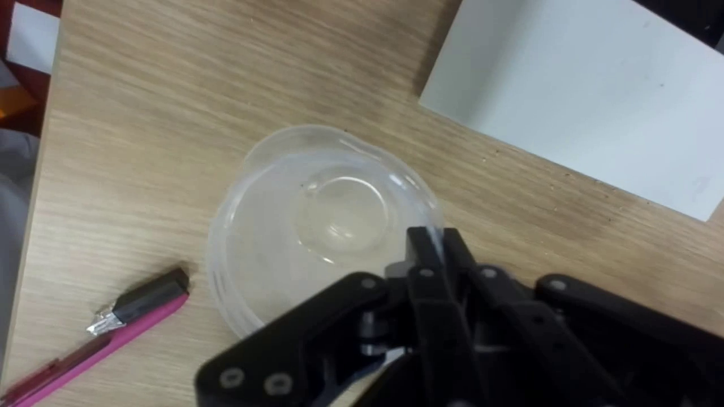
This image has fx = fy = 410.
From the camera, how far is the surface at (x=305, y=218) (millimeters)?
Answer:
238 millimeters.
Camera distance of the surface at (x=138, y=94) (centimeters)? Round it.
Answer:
21 centimeters.
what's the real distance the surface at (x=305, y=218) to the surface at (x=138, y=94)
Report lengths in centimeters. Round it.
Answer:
11 centimeters.
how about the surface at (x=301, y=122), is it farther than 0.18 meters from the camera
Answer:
Yes.
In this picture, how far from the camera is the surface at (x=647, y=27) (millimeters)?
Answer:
188 millimeters.
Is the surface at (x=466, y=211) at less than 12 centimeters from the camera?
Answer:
No.
